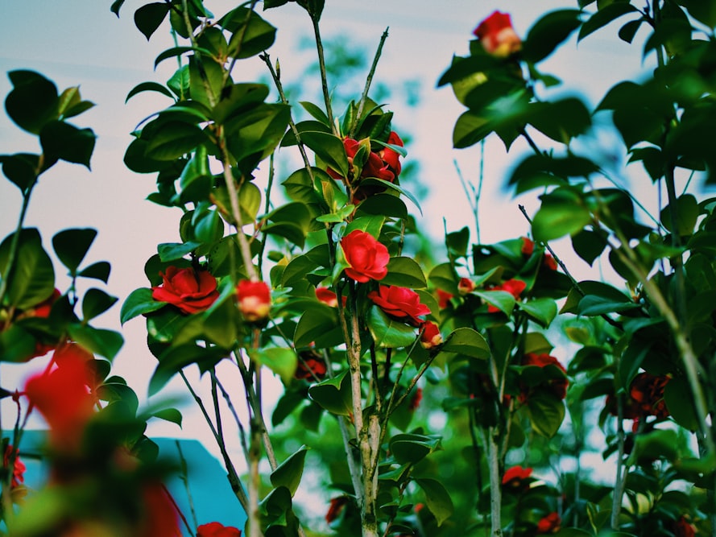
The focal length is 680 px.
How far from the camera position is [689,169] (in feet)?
3.40

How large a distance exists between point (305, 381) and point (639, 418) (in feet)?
2.20

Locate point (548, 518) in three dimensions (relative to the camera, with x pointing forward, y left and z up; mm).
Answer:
(1428, -394, -519)

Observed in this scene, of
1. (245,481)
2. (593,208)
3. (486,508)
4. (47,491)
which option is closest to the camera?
(47,491)

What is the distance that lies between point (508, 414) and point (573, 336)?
1.21 ft

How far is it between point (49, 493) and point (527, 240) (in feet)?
3.68

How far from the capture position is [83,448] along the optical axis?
1.35 feet

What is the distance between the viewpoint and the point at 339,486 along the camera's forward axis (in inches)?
49.9

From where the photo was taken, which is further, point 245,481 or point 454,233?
point 245,481

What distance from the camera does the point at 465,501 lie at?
3692 mm

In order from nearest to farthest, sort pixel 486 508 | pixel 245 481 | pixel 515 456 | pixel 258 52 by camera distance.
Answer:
pixel 258 52 < pixel 486 508 < pixel 245 481 < pixel 515 456

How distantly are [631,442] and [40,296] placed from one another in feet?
3.80

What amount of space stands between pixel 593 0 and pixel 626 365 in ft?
1.90

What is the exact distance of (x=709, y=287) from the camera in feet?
3.24

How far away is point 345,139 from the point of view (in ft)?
3.48

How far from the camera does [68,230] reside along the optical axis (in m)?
0.72

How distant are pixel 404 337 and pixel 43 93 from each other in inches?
21.0

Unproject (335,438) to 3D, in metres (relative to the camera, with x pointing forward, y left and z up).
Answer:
(4.83, 0.16, -1.20)

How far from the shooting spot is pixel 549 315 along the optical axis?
1.21 m

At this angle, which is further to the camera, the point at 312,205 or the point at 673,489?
the point at 673,489

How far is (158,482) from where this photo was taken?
0.46m

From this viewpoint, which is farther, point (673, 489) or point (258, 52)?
point (673, 489)

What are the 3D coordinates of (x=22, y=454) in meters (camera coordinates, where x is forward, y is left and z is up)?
(0.55, 0.27, -0.15)
